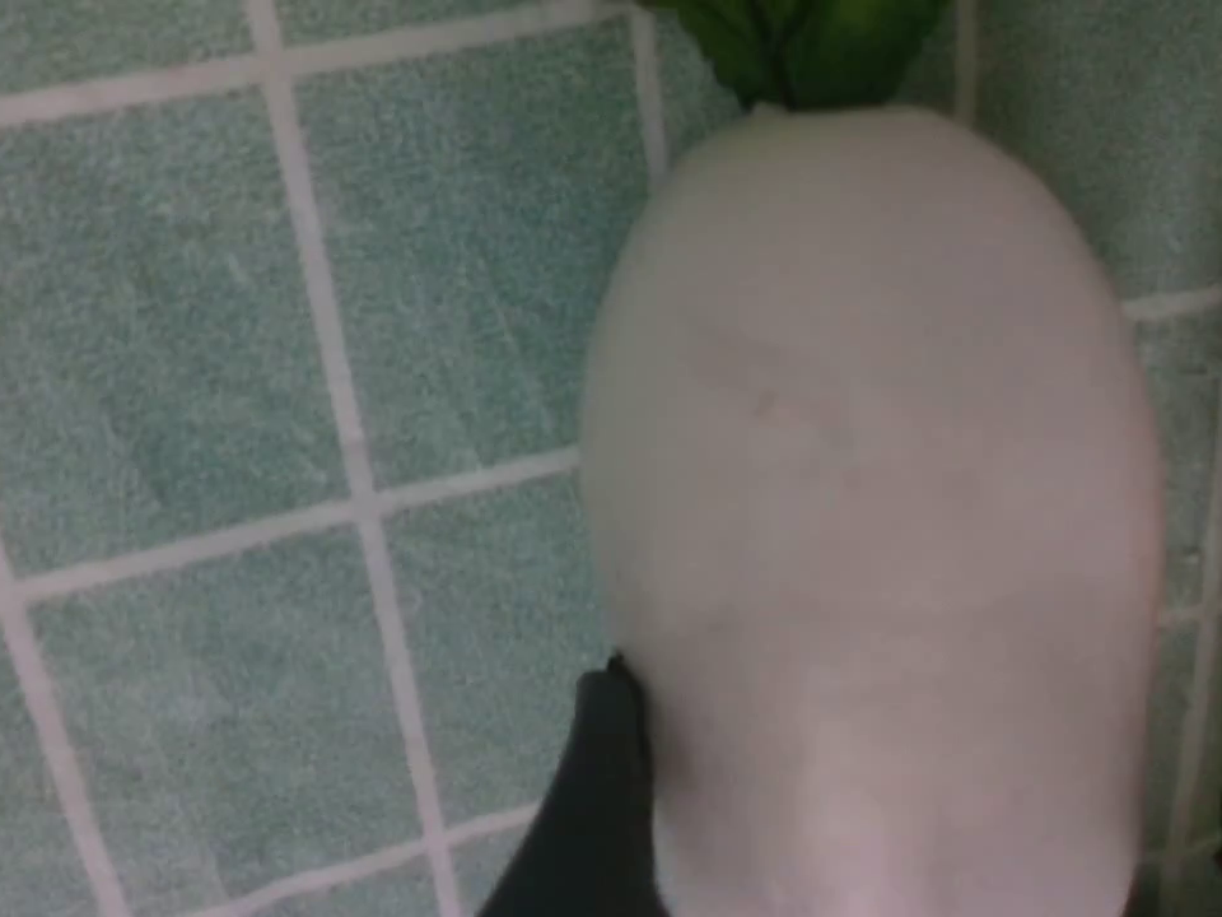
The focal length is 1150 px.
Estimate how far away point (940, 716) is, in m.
0.101
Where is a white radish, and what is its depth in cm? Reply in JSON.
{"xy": [868, 510], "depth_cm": 9.8}
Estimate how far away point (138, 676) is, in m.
0.133
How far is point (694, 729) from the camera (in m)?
0.108
